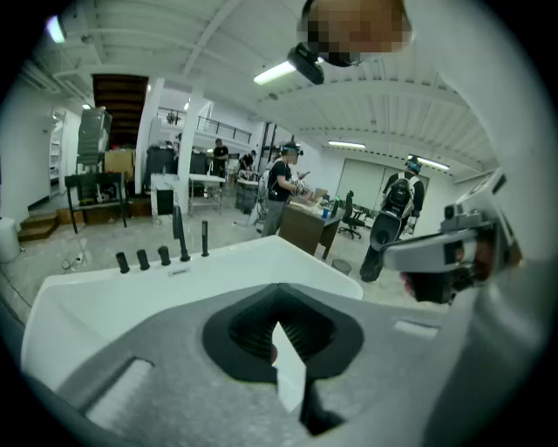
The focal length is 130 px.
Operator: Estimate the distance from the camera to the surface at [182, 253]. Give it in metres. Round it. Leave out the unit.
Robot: 0.5
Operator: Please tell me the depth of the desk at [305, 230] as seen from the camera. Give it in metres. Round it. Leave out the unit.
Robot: 1.3
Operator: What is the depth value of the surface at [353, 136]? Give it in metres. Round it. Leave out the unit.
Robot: 2.9
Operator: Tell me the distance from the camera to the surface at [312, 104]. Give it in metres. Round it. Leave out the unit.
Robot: 2.1
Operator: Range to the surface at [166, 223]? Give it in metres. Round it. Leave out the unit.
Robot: 1.8
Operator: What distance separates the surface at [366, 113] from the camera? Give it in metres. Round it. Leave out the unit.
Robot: 1.8
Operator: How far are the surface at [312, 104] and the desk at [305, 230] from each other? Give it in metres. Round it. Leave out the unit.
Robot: 2.7
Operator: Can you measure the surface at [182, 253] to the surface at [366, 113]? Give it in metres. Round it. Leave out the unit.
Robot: 3.3
